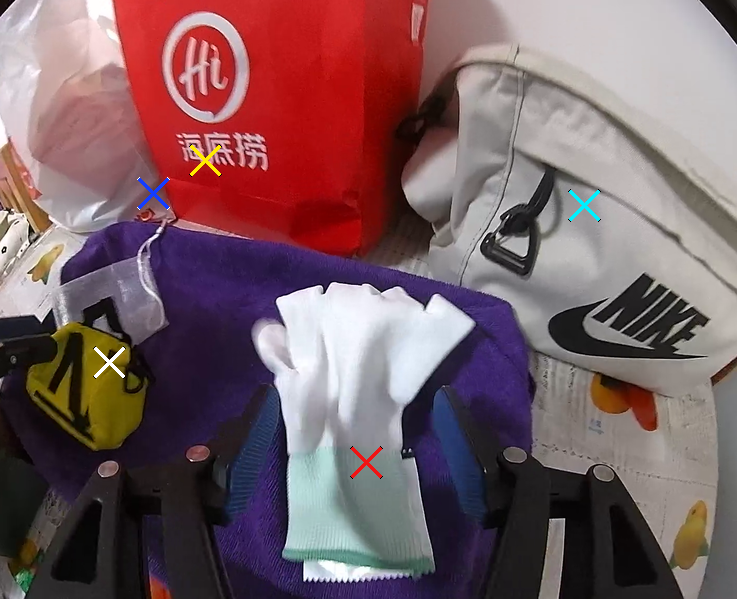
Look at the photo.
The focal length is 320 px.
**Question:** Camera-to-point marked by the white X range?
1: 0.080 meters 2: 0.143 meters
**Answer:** 2

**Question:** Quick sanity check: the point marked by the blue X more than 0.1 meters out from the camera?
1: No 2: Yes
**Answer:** 2

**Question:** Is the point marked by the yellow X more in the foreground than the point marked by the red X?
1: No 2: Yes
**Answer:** 1

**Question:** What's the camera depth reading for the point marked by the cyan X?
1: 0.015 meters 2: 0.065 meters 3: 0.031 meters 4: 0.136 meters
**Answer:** 4

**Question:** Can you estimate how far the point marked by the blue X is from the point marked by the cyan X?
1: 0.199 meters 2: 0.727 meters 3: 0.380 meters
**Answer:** 3

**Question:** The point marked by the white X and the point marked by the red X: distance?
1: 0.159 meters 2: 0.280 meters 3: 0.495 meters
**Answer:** 1

